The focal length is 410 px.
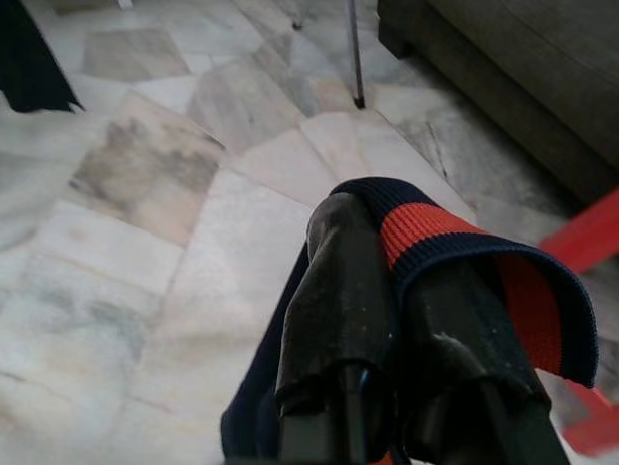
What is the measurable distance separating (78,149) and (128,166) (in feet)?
0.440

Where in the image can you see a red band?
(422, 223)

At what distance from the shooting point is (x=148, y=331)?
761mm

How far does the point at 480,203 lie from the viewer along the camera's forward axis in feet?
3.237

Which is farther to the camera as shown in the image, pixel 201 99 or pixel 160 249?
pixel 201 99

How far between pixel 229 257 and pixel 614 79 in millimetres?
807

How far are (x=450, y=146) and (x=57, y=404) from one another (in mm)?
1038

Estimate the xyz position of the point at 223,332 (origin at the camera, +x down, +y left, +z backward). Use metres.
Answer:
(0.189, 0.162, -0.773)

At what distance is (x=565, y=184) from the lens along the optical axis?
3.055ft

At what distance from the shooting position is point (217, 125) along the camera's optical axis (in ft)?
3.446

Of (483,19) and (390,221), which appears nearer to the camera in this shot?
(390,221)

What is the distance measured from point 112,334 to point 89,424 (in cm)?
15.2

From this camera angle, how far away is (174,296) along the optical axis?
802mm

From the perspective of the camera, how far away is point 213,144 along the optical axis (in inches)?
39.98

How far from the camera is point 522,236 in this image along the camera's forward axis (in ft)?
3.098

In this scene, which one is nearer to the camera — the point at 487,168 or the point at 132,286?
the point at 132,286

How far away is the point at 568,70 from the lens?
794mm

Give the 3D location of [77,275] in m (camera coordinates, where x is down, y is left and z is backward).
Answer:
(0.085, 0.461, -0.808)
